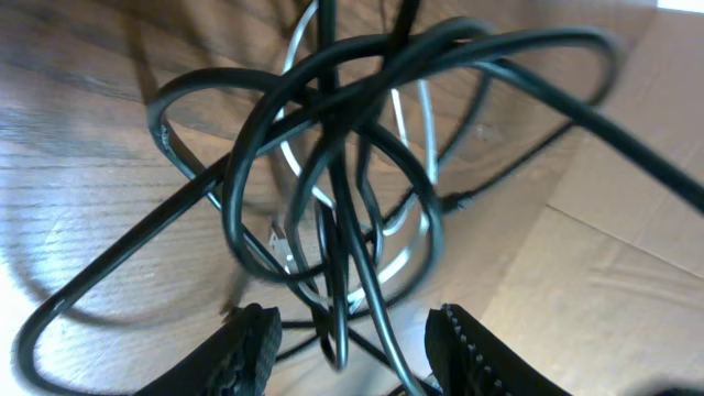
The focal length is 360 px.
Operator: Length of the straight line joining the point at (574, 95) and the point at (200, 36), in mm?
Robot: 560 millimetres
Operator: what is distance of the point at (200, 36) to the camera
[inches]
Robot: 5 inches
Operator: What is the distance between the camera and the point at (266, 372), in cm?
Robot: 9 centimetres
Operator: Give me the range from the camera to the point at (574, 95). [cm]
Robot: 52 centimetres
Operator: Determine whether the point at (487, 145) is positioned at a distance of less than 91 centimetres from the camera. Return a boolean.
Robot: true
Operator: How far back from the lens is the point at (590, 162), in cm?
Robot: 73 centimetres
